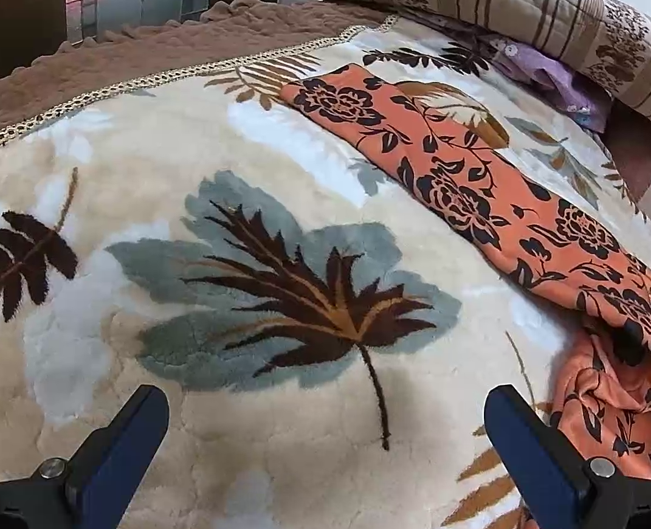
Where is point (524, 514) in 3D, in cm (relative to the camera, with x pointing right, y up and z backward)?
(9.1, -11.2, -12.3)

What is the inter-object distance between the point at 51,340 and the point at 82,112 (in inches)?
6.36

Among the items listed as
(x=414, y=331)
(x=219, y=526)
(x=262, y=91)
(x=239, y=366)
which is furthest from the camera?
(x=262, y=91)

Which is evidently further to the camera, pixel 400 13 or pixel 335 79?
pixel 400 13

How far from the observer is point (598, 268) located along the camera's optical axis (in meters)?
0.220

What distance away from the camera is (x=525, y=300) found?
0.692 ft

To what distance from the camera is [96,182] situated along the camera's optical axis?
163 mm

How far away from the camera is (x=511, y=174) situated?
291mm

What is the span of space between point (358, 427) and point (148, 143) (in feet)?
0.612

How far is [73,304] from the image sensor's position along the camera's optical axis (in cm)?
12.5

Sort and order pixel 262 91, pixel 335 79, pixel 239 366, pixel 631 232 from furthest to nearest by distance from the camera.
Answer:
pixel 631 232, pixel 335 79, pixel 262 91, pixel 239 366

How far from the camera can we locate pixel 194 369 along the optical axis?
0.127 meters

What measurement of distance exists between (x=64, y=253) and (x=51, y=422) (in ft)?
0.243

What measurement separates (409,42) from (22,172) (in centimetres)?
49.2

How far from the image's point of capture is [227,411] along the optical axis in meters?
0.121

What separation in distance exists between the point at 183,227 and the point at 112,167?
0.198 ft

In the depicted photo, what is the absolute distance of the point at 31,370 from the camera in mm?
105

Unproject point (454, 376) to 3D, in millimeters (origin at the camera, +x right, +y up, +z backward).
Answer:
(59, -51, -159)

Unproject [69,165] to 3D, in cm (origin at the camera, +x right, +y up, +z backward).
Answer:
(-13.9, 5.6, -16.4)

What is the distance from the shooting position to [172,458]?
10.6 centimetres

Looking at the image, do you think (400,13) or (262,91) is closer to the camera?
(262,91)

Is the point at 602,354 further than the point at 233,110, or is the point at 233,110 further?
the point at 233,110

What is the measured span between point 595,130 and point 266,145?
51.1cm
